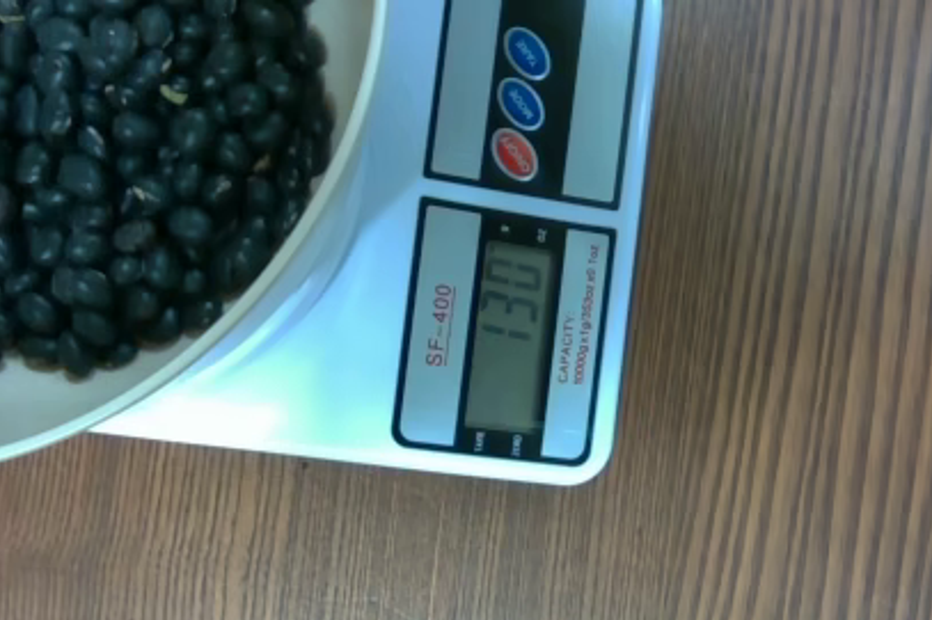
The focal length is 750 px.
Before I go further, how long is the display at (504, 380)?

5.1 centimeters

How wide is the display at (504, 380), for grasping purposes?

1.9 centimeters

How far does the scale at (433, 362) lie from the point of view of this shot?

20.1 centimeters

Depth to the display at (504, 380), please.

20.4 centimeters

